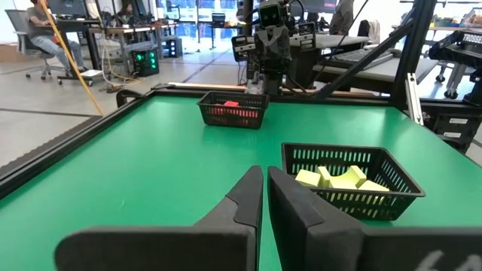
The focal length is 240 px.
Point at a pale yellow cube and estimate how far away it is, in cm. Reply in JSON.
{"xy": [306, 178], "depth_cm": 32.8}
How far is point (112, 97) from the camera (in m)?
3.357
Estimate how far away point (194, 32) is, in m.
4.944
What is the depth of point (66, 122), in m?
2.618
